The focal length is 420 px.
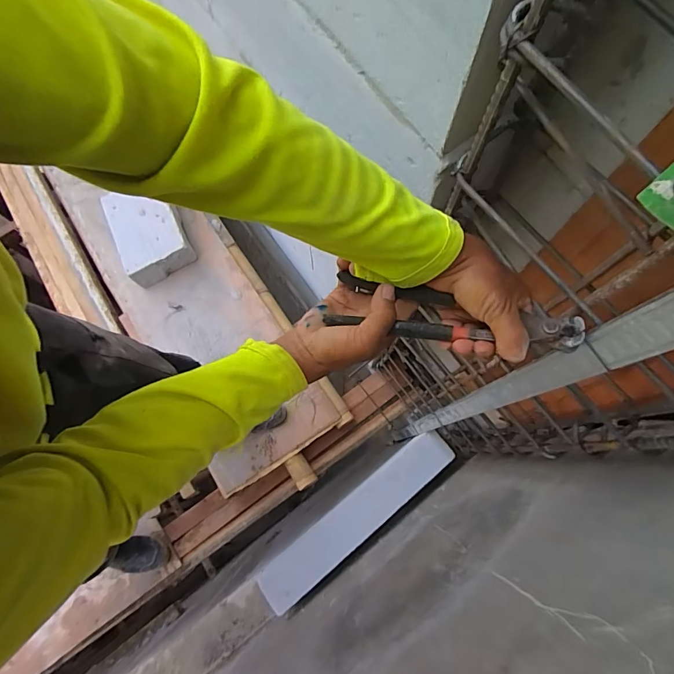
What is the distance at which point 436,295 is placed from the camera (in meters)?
0.39

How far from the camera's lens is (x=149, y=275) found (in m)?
1.34

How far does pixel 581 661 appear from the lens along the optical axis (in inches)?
11.58

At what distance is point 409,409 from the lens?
4.210ft

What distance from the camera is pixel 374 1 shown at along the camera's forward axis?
0.37 m

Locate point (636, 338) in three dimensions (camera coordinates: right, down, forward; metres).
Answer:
(0.220, 0.001, 0.306)

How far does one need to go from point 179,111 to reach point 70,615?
1373 mm

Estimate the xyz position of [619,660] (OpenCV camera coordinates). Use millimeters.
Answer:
(186, 214, 274)

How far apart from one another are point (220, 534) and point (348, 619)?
0.59 m

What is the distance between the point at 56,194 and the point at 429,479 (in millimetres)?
1652

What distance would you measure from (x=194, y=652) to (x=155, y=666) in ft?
0.35

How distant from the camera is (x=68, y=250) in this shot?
4.708 ft

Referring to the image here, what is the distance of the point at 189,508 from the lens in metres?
1.21

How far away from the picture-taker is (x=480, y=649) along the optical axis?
1.260 feet

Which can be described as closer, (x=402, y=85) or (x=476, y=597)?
(x=402, y=85)

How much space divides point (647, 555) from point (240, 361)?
38.5 cm

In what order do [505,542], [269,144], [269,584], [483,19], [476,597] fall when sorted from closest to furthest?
[269,144], [483,19], [476,597], [505,542], [269,584]

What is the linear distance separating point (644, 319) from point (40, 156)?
379 millimetres

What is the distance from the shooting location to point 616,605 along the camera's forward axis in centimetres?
31.7

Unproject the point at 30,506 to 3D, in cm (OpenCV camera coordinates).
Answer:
(-17.8, 9.8, 24.1)

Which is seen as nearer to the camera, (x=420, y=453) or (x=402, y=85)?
(x=402, y=85)

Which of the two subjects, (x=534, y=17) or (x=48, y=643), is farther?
(x=48, y=643)

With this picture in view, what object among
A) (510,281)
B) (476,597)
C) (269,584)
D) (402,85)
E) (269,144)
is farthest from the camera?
(269,584)
